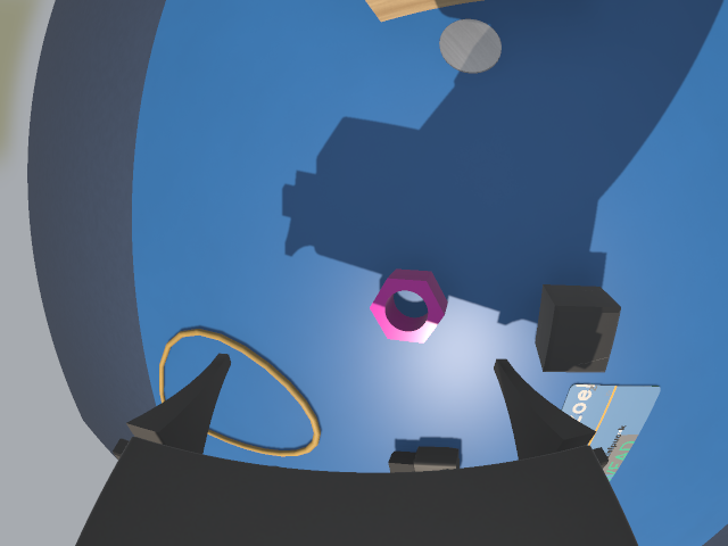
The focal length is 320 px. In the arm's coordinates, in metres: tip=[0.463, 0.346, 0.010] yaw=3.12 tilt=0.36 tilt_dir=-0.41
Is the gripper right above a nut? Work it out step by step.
Nut: pixel (405, 323)
Where the gripper would land: (389, 324)
Offset right in the image ~ 0.009 m
Offset up in the image ~ 0.006 m
Image right, in the arm's axes = (cos(yaw), sin(yaw)) = (cos(3.12), sin(3.12)) = (-1.000, 0.022)
Image up, in the arm's axes = (-sin(yaw), cos(yaw)) = (-0.022, -1.000)
Move = offset right * image right + offset up * image up = 0.009 * (-1.000, 0.022) + 0.006 * (-0.022, -1.000) = (-0.009, -0.006) m
Goal = tip + move = (0.463, 0.346) + (-0.009, -0.006) = (0.454, 0.340) m
Distance to move = sqrt((-0.009)**2 + (-0.006)**2) = 0.011 m
Lined up (within 0.02 m)? 0.011 < 0.02, so yes
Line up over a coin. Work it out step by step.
Coin: pixel (470, 46)
Where the gripper would land: (389, 324)
Offset right in the image ~ 0.028 m
Offset up in the image ~ 0.118 m
Image right, in the arm's axes = (cos(yaw), sin(yaw)) = (cos(3.12), sin(3.12)) = (-1.000, 0.022)
Image up, in the arm's axes = (-sin(yaw), cos(yaw)) = (-0.022, -1.000)
Move = offset right * image right + offset up * image up = 0.028 * (-1.000, 0.022) + 0.118 * (-0.022, -1.000) = (-0.031, -0.117) m
Goal = tip + move = (0.463, 0.346) + (-0.031, -0.117) = (0.432, 0.229) m
Distance to move = sqrt((-0.031)**2 + (-0.117)**2) = 0.121 m
Already lined up (within 0.02 m)? 0.121 >= 0.02, so no
